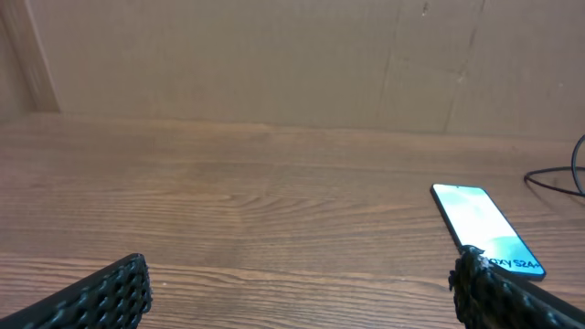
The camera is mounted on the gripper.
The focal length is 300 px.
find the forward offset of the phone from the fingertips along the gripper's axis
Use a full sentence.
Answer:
The remaining forward travel before the fingers are even with the phone is 217 mm.
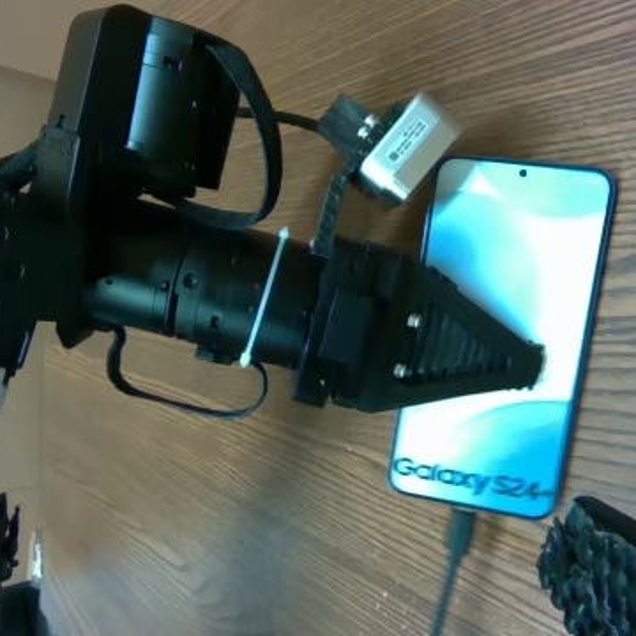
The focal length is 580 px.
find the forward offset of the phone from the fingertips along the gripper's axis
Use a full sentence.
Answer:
The remaining forward travel before the fingers are even with the phone is 193 mm.
